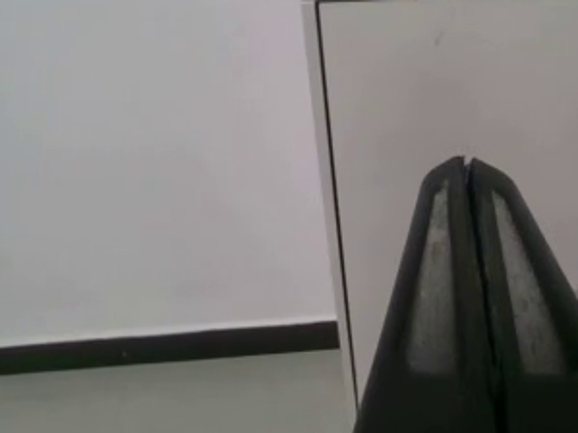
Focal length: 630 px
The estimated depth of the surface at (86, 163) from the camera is 828 millimeters.
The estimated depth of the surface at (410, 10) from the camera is 397 millimeters.
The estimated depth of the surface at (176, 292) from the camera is 983 millimeters.
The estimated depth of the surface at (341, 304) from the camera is 585 millimeters.
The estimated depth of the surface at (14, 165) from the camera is 835 millimeters.
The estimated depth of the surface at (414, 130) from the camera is 460 millimeters.
